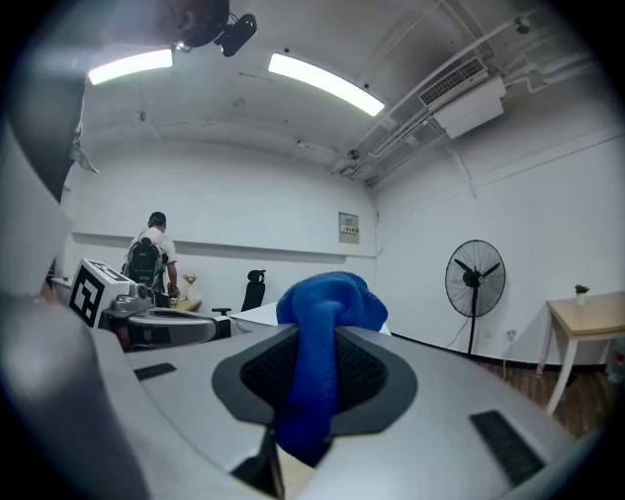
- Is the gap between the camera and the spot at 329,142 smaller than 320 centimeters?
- Yes.
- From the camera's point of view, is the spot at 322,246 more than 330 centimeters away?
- No.
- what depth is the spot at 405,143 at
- Somewhere near 198 centimeters.
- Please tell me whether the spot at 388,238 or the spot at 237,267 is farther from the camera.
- the spot at 388,238
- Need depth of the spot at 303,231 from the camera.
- Roughly 224 centimeters from the viewpoint.
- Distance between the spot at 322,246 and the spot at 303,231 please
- Somewhere around 39 centimeters.
